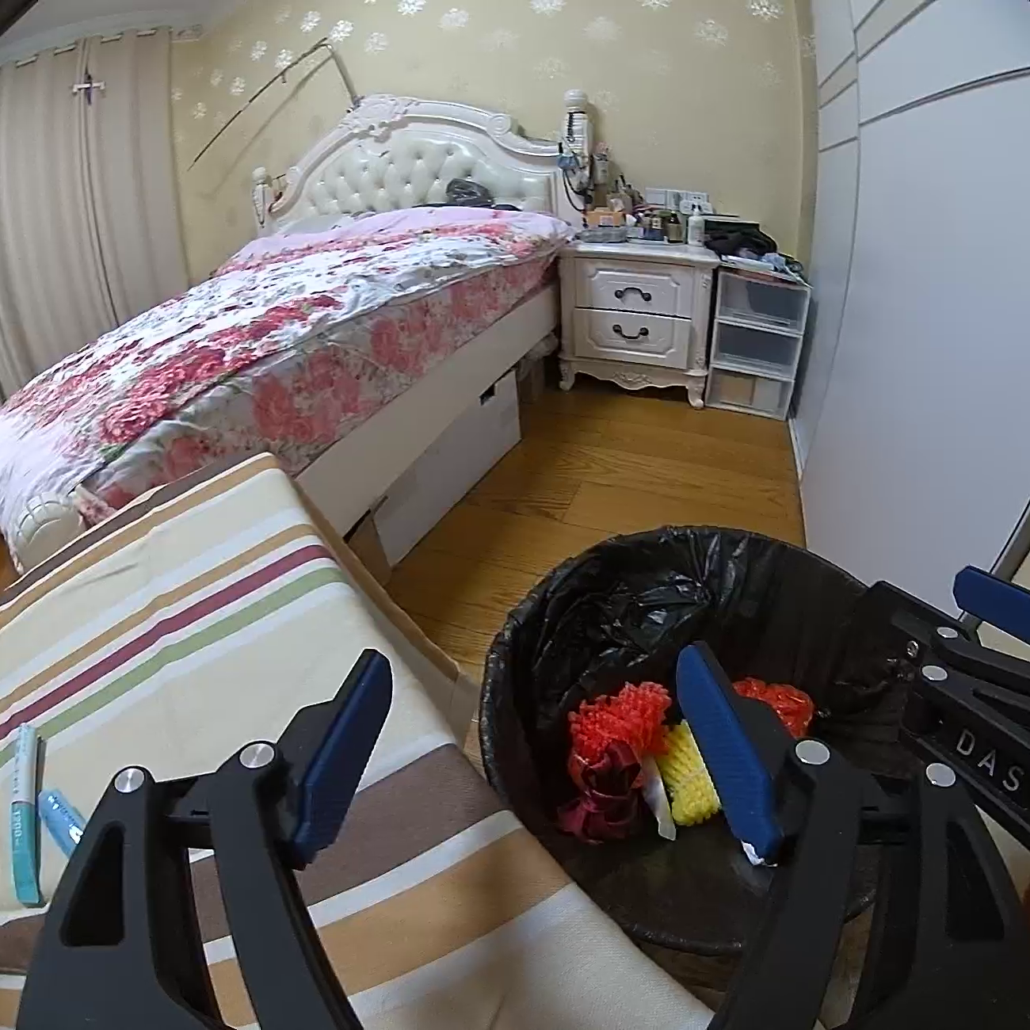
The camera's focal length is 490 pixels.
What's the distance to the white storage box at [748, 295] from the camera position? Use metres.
1.378 m
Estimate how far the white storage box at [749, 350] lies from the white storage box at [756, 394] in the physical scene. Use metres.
0.168 m
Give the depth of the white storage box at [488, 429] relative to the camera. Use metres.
1.329 m
